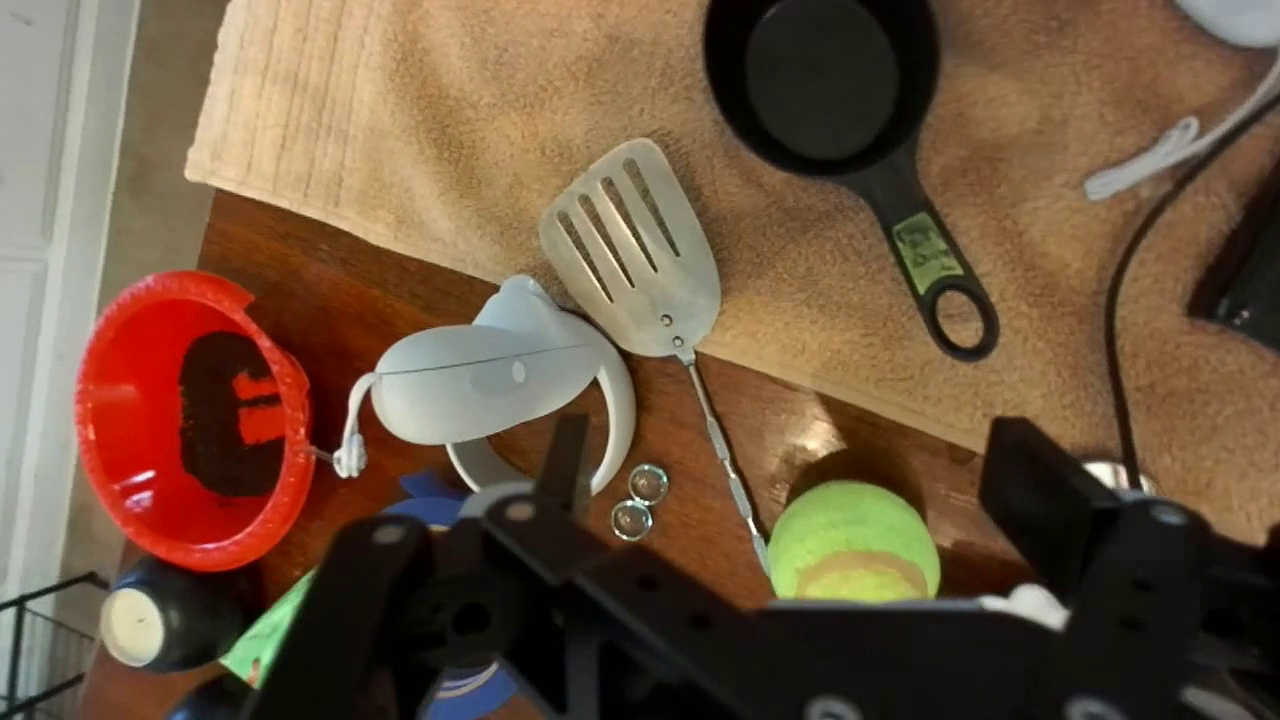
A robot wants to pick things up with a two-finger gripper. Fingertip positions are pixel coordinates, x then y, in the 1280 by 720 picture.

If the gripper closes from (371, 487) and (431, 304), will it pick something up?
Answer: Yes

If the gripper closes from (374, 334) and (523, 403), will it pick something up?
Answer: Yes

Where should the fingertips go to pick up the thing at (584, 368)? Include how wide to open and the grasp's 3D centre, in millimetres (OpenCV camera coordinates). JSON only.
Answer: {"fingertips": [[355, 345], [530, 443]], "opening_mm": 76, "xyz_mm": [-72, 11, 256]}

